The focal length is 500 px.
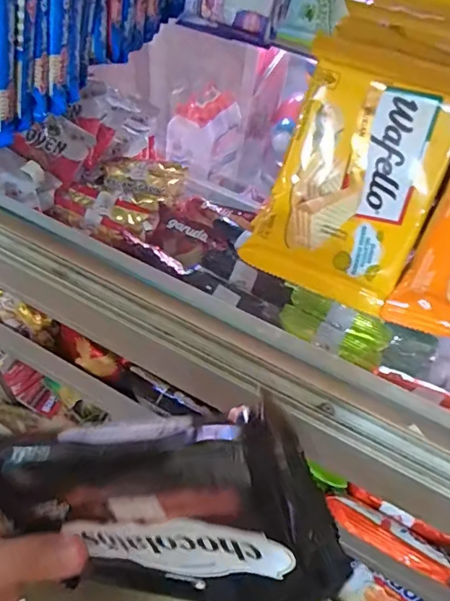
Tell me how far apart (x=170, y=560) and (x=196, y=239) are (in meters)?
0.419

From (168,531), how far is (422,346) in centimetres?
66.6

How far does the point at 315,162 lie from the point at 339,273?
68mm

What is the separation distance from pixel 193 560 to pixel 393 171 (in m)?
0.227

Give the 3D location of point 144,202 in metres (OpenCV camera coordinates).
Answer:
(-0.103, -0.121, 0.619)

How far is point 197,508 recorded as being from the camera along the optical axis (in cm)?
18.3

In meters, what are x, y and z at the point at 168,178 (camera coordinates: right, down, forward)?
(-0.075, -0.157, 0.645)

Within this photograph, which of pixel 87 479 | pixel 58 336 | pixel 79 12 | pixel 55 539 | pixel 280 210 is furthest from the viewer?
pixel 58 336

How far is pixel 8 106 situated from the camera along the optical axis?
365mm

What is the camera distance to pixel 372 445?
26.5 cm

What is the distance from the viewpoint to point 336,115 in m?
0.295

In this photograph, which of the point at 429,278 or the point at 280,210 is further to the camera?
the point at 280,210

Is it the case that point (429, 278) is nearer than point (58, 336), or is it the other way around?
point (429, 278)

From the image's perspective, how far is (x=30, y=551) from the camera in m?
0.210

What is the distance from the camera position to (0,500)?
0.652ft

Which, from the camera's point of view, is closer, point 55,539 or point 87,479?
point 87,479

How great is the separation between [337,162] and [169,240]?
0.320m

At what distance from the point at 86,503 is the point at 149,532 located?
0.028 metres

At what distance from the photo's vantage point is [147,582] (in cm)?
22.2

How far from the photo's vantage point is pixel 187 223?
0.590 meters

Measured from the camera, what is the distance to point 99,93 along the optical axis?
58.8 cm

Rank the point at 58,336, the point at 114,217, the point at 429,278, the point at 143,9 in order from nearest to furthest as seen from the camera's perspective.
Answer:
the point at 429,278
the point at 143,9
the point at 58,336
the point at 114,217

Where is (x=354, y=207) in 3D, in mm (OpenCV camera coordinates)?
(75, -54, 301)
